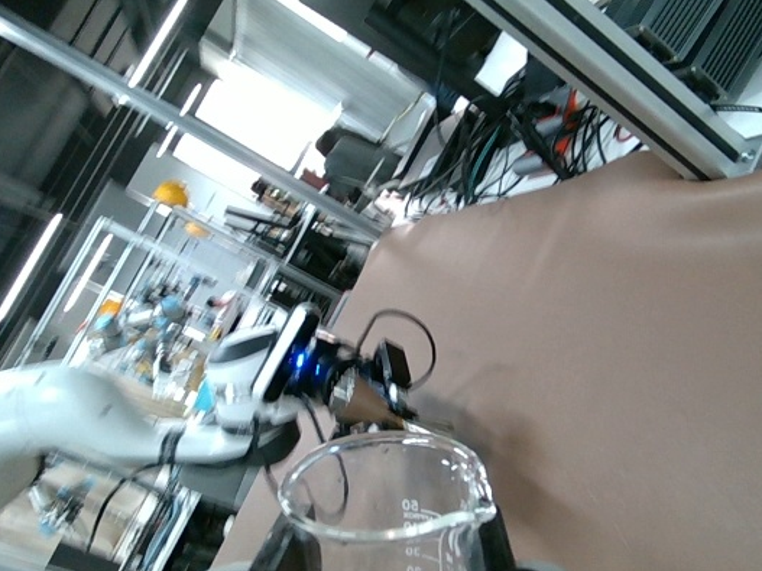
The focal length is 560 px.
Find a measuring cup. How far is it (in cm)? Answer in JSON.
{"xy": [386, 511], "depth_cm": 16.3}
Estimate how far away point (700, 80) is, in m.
0.531
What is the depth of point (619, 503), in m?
0.415
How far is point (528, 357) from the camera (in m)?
0.618
